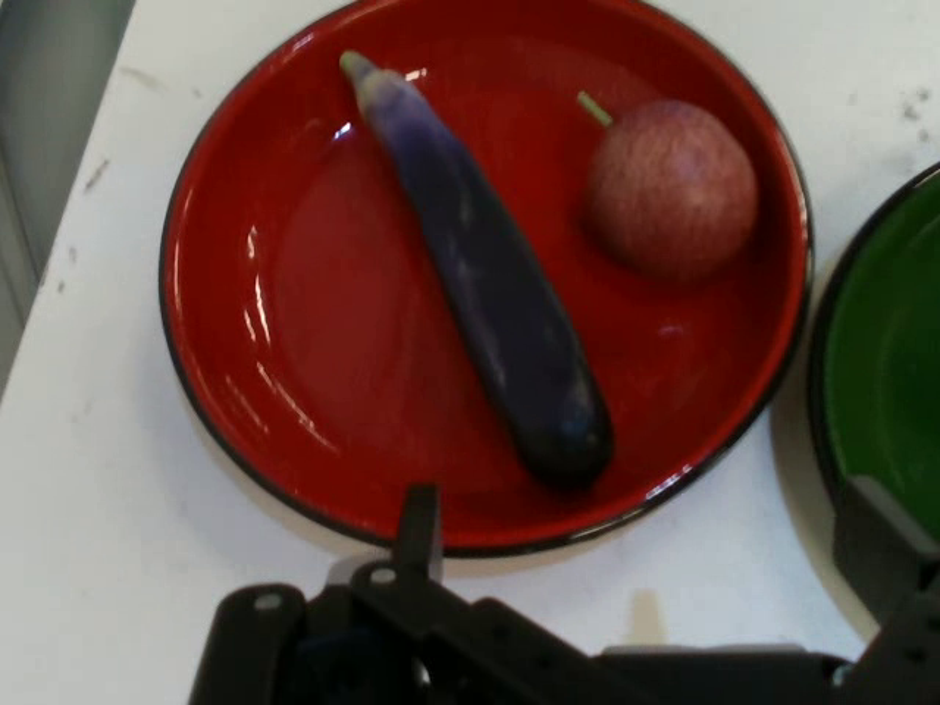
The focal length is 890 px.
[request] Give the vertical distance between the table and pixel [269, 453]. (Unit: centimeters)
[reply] 2.7cm
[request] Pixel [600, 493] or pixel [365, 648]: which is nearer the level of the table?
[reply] Pixel [600, 493]
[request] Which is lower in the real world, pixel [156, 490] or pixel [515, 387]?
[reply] Pixel [156, 490]
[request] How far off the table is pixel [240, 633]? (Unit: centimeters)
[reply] 21.3cm
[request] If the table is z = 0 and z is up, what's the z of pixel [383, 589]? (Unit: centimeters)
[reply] 20.3cm
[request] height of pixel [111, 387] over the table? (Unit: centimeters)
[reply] 0.0cm
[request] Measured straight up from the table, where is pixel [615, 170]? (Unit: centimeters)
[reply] 5.3cm
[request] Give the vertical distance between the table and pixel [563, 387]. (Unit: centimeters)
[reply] 4.0cm
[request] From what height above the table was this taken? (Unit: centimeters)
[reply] 32.9cm
